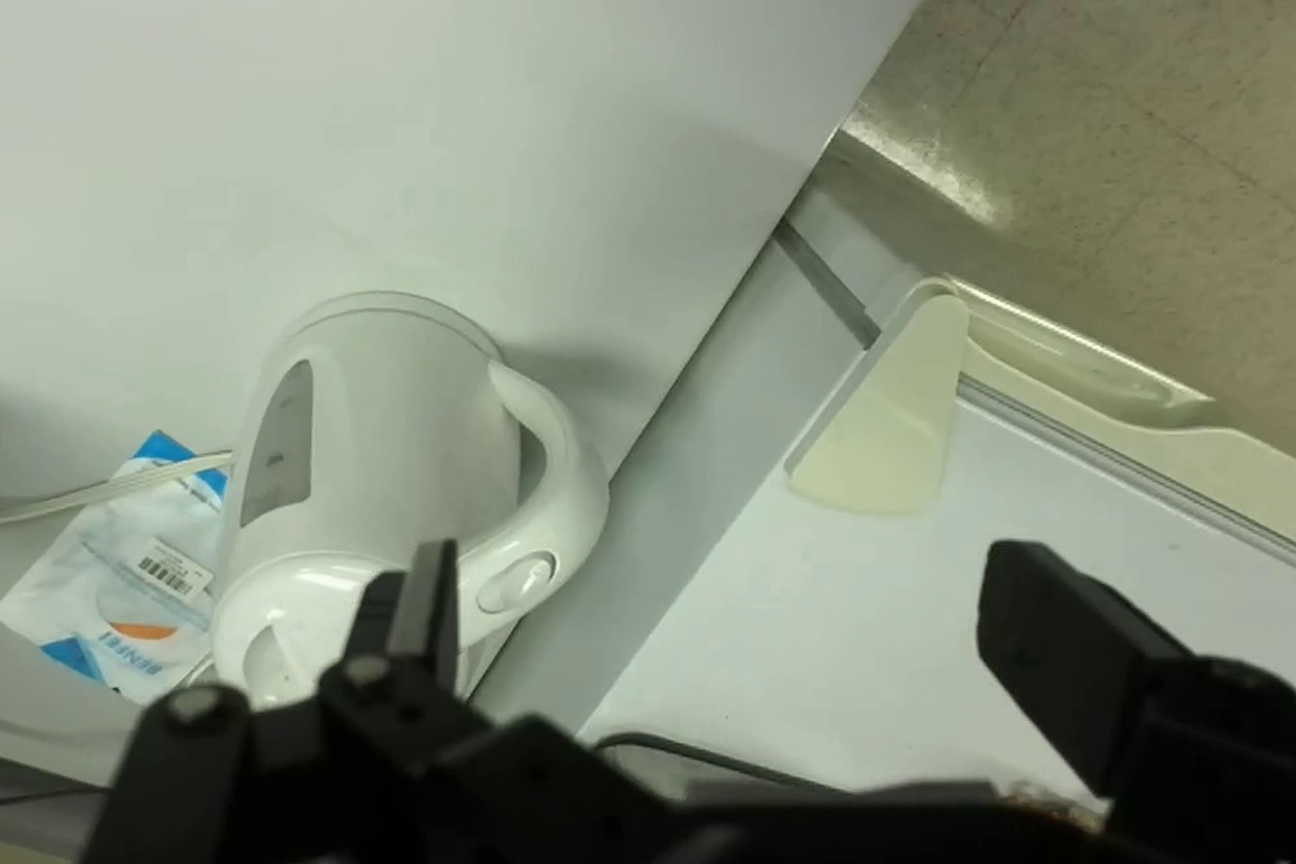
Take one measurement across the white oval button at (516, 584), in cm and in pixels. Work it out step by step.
Physical size ~ 3.6 cm
Endpoints: (481, 608), (554, 560)
Size in pixels = sqrt((554 - 481)**2 + (608 - 560)**2) = 87 px
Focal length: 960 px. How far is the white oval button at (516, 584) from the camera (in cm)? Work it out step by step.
Distance from the camera = focal length * physical size / size in pixels = 960 * 3.6 / 87 = 39.7 cm
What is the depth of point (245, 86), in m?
0.503
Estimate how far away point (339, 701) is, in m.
0.112
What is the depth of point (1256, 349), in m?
1.345
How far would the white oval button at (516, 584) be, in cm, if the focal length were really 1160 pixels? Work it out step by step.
Distance from the camera = focal length * physical size / size in pixels = 1160 * 3.6 / 87 = 48.0 cm
